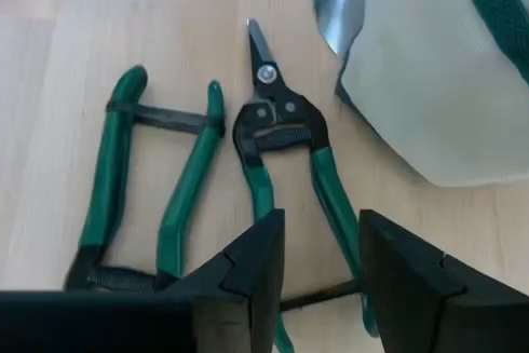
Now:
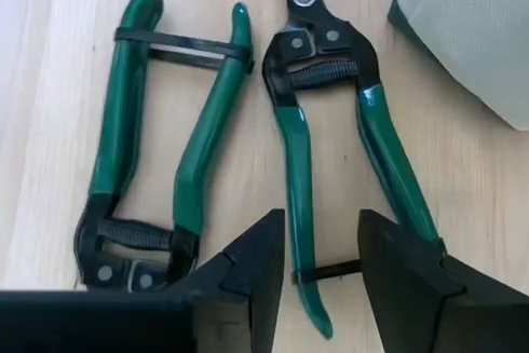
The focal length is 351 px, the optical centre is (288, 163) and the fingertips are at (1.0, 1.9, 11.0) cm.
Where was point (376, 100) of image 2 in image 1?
[326, 160]
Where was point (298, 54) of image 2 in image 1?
[262, 122]
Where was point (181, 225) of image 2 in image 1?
[164, 269]
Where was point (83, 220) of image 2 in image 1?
[72, 270]
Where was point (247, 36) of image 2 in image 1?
[221, 107]
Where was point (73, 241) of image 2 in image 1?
[64, 287]
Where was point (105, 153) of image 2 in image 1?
[96, 206]
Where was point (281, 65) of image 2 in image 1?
[248, 131]
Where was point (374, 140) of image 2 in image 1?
[324, 192]
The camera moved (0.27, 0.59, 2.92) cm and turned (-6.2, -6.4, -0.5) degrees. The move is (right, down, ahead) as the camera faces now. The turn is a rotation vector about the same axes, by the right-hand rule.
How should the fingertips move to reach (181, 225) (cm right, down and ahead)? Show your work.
Match in image 1: (164, 269)
Lens distortion: small
Corrected for the turn = (164, 269) rotated by (6.2, 6.4, 0.5) degrees = (208, 225)
Shift in x = 208 - 181 = 27 px
Pixels from centre = 208 - 288 = -80 px
Depth = (focal length * move right - pixels from centre * move ahead) / shift = (351 * 0.27 - (-80) * 2.92) / 27 = (94.77 - (-233.6)) / 27 = 328.37 / 27 = 12.2 cm
Right of the camera = (x - centre x) * depth / focal length = (181 - 288) * 12.2 / 351 = -3.7 cm
Down from the camera = (y - centre y) * depth / focal length = (225 - 163) * 12.2 / 351 = 2.2 cm
Offset = (right, down, depth) - fingertips = (-3.7, 2.2, 12.2) - (1.0, 1.9, 11.0) = (-4.7, 0.3, 1.2) cm
Between the fingers? maybe
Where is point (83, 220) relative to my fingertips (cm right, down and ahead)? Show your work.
Match in image 1: (72, 270)
Lens distortion: small
Corrected for the turn = (72, 270) rotated by (6.2, 6.4, 0.5) degrees = (127, 223)
Shift in x = 127 - 83 = 44 px
Pixels from centre = 127 - 288 = -161 px
Depth = (focal length * move right - pixels from centre * move ahead) / shift = (351 * 0.27 - (-161) * 2.92) / 44 = (94.77 - (-470.12)) / 44 = 564.89 / 44 = 12.8 cm
Right of the camera = (x - centre x) * depth / focal length = (83 - 288) * 12.8 / 351 = -7.5 cm
Down from the camera = (y - centre y) * depth / focal length = (220 - 163) * 12.8 / 351 = 2.1 cm
Offset = (right, down, depth) - fingertips = (-7.5, 2.1, 12.8) - (1.0, 1.9, 11.0) = (-8.5, 0.2, 1.8) cm
Between the fingers? no
